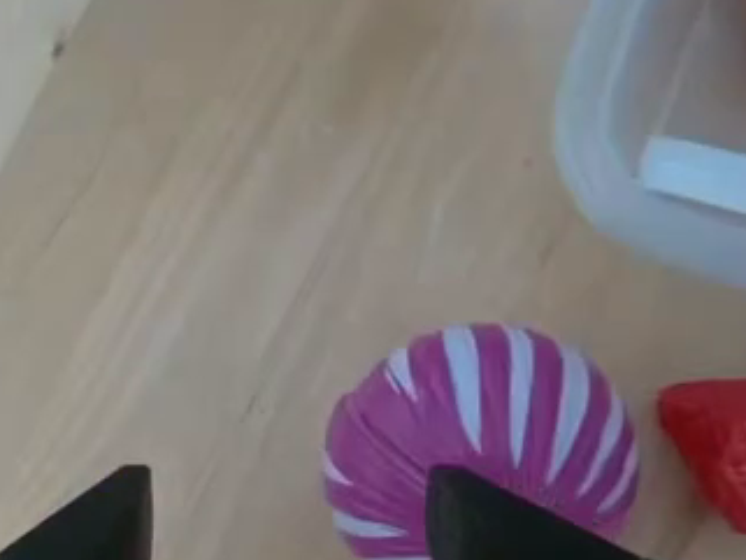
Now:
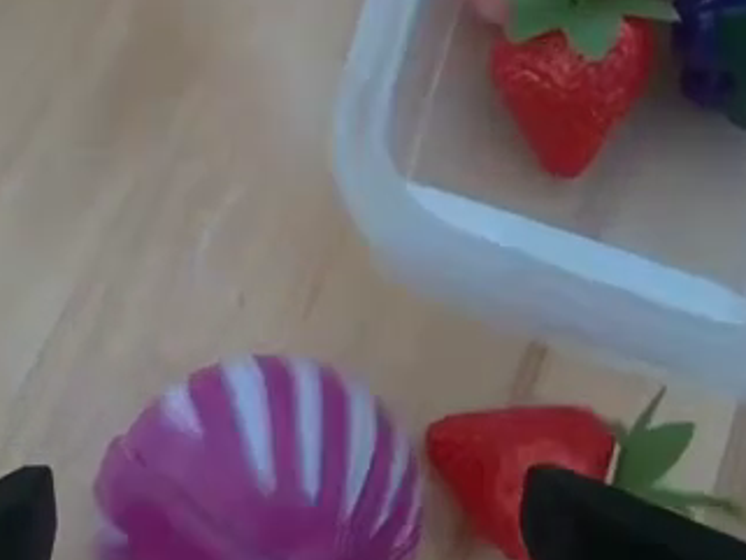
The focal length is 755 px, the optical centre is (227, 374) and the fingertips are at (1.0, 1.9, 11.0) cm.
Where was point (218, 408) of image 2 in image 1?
[434, 375]
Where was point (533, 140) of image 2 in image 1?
out of view
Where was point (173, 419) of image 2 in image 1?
[393, 382]
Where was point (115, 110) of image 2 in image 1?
[357, 79]
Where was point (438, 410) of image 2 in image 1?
[675, 375]
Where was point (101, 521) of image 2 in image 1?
[329, 468]
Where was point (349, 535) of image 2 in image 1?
[552, 497]
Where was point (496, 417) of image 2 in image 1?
[734, 387]
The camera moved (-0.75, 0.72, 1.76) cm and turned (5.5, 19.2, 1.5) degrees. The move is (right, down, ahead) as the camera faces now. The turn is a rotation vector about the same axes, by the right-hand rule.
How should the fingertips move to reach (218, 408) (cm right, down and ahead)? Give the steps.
Same point in image 1: (434, 375)
Lens distortion: small
Without the rotation = (434, 375) rotated by (-5.5, -19.2, -1.5) degrees = (177, 445)
Parallax in x = 177 - 218 = -41 px
Pixels from centre = 177 - 227 = -50 px
Depth = (focal length * move right - pixels from centre * move ahead) / parallax = (755 * (-0.75) - (-50) * 1.76) / (-41) = (-566.25 - (-88)) / (-41) = -478.25 / (-41) = 11.7 cm
Right of the camera = (x - centre x) * depth / focal length = (218 - 227) * 11.7 / 755 = -0.1 cm
Down from the camera = (y - centre y) * depth / focal length = (408 - 374) * 11.7 / 755 = 0.5 cm
From the fingertips = (right, down, depth) - fingertips = (-0.1, 0.5, 11.7) - (1.0, 1.9, 11.0) = (-1.1, -1.4, 0.7) cm
Between the fingers? maybe
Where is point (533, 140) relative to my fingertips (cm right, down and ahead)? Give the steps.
Same point in image 1: out of view, so can't triangulate
Depth: about 16.5 cm
Right of the camera = (x - centre x) * depth / focal length = (533 - 227) * 16.5 / 755 = 6.7 cm
Down from the camera = (y - centre y) * depth / focal length = (140 - 374) * 16.5 / 755 = -5.1 cm
From the fingertips = (right, down, depth) - fingertips = (6.7, -5.1, 16.5) - (1.0, 1.9, 11.0) = (5.7, -7.0, 5.5) cm
Between the fingers? no
